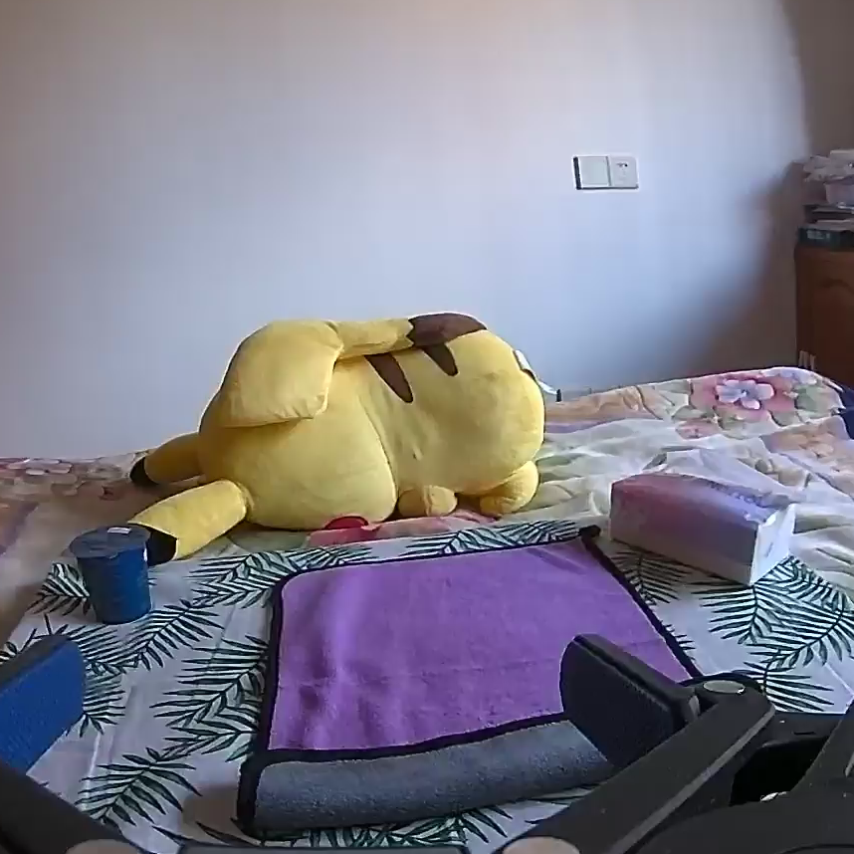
Reading this image like a line of English text, which would you reach first, the yellow plush toy or the tissue pack?

the yellow plush toy

Hauling the yellow plush toy over to the blue cup, which side of the yellow plush toy is the trailing side, right or left?

right

After mirroring the image left-to-right, which would appear higher, the yellow plush toy or the grey underside?

the yellow plush toy

If one person said the tissue pack is left of the blue cup and another said the blue cup is left of the tissue pack, which claim would be right, the second claim or the first claim?

the second claim

With a gradient filter shading the lower part of the frame, which of the blue cup or the yellow plush toy receives heavier shading?

the blue cup

